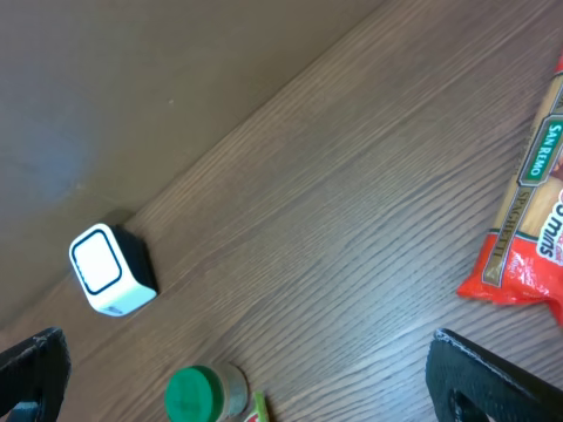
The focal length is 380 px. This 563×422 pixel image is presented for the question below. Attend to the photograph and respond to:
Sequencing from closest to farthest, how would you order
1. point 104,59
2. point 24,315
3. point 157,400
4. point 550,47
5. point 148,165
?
point 104,59, point 550,47, point 157,400, point 148,165, point 24,315

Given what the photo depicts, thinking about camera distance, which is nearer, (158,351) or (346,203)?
(346,203)

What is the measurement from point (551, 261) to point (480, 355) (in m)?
0.335

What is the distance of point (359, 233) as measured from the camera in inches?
18.62

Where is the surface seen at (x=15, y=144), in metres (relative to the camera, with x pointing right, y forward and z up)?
(-0.330, 0.440, 0.082)

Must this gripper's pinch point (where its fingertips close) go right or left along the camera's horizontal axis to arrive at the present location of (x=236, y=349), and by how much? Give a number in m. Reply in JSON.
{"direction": "left", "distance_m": 0.050}

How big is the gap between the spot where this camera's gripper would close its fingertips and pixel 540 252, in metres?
0.354

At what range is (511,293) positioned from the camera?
1.205ft

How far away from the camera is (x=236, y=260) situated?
53.2 centimetres

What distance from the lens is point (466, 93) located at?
46.9 centimetres

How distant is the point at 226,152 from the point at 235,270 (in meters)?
0.186

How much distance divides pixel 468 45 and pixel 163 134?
16.28 inches

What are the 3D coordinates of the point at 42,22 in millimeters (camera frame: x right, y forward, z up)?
(-239, 357, 189)

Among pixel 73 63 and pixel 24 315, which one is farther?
pixel 24 315

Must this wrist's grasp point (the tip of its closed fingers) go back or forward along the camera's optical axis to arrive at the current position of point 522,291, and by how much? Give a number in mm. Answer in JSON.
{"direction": "forward", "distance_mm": 266}

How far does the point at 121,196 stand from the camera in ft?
1.953

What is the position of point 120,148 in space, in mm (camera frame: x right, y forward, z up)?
(-230, 523, 90)

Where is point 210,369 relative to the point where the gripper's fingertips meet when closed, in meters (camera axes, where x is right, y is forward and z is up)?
(-0.072, 0.335, -0.147)

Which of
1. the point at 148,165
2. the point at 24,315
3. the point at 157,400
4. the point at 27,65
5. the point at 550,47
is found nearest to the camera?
the point at 27,65

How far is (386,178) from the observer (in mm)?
479

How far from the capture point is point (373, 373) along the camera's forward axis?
0.423 metres

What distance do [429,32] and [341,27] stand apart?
0.117 m

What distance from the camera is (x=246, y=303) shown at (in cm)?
50.7

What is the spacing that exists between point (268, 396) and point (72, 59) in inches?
17.83

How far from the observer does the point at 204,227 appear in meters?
0.569

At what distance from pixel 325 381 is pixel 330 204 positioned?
0.694ft

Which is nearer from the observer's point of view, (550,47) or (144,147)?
(550,47)
